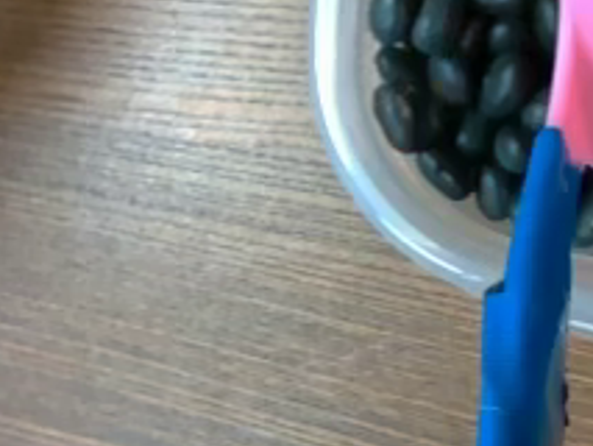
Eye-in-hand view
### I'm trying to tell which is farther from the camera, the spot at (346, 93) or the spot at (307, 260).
The spot at (307, 260) is the more distant one.

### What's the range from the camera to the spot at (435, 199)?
It's roughly 141 millimeters from the lens.

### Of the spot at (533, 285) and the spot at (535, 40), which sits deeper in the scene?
The spot at (535, 40) is deeper.

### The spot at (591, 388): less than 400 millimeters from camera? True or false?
True

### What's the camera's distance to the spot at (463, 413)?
Roughly 213 millimeters from the viewpoint.

